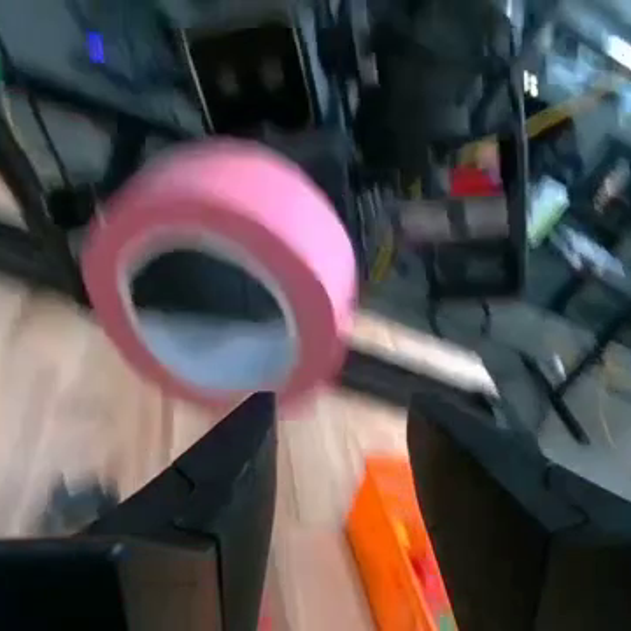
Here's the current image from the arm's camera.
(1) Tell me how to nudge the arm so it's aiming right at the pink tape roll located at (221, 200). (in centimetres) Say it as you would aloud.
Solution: Left by two centimetres, up by four centimetres
